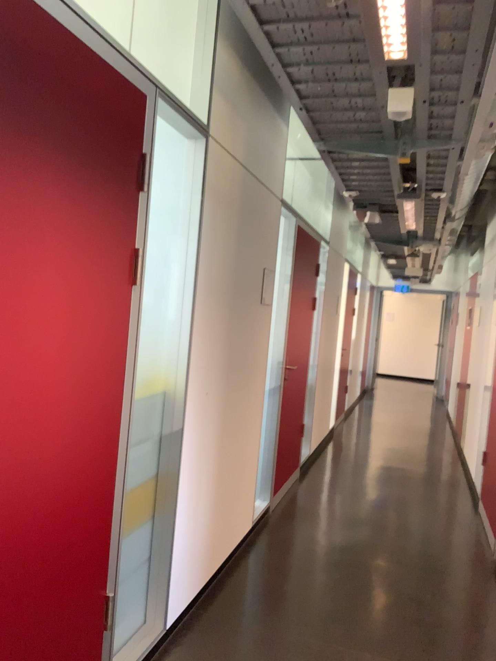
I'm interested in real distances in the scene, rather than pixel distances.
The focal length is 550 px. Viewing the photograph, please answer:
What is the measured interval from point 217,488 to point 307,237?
7.26ft

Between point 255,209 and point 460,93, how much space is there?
120 cm

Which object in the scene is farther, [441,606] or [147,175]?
[441,606]

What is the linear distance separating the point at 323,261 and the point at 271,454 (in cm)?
184

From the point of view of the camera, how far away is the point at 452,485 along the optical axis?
497 centimetres

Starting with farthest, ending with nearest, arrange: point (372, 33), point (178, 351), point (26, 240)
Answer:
point (178, 351) → point (372, 33) → point (26, 240)

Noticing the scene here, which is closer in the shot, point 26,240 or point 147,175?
point 26,240

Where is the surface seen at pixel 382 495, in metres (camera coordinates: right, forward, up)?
(1.09, 4.53, -1.37)

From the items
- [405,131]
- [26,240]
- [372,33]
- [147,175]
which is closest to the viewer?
[26,240]

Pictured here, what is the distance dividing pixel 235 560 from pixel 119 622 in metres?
1.17

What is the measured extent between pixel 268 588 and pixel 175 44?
2675 mm

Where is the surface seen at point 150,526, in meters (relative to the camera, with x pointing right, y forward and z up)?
(-0.41, 2.31, -0.83)

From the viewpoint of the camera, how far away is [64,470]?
1.53 meters

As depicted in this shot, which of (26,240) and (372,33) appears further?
(372,33)

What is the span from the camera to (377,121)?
2369mm

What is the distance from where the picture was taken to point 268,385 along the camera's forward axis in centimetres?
362

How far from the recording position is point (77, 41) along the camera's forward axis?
4.58 ft

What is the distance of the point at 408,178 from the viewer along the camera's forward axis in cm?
330

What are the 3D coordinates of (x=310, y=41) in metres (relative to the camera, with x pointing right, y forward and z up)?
(0.20, 1.78, 0.92)

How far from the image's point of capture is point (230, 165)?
2.55 metres

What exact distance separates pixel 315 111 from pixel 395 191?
1519 millimetres

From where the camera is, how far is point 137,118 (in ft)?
5.66

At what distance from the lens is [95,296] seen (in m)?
1.60
